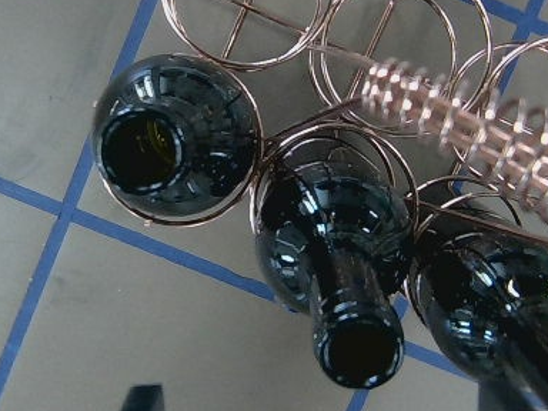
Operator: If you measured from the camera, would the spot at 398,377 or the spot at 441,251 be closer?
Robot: The spot at 441,251 is nearer the lens.
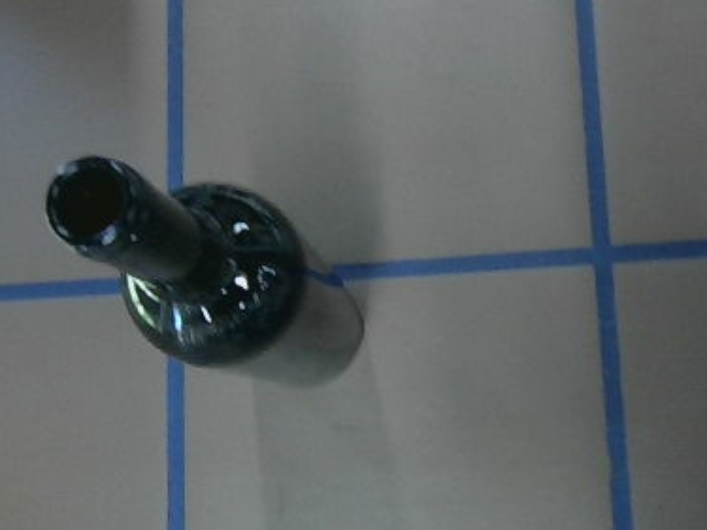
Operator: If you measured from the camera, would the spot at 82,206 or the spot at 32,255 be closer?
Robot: The spot at 82,206 is nearer the lens.
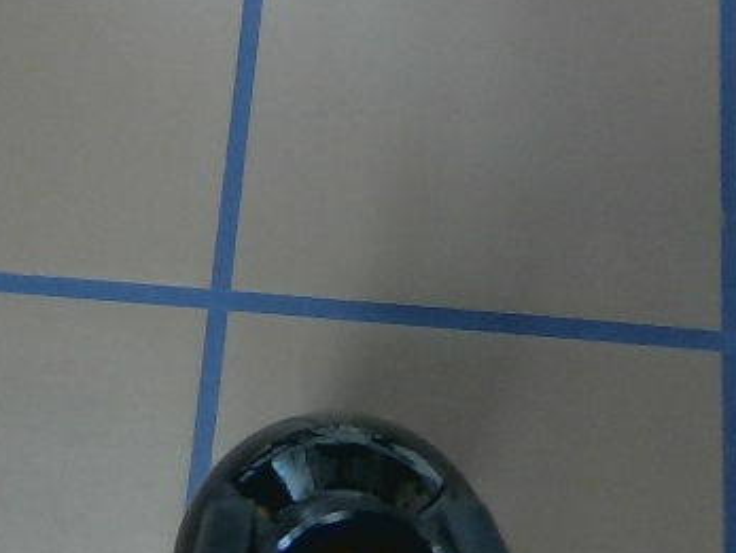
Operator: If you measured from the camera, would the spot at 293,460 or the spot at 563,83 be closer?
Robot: The spot at 293,460 is nearer the lens.
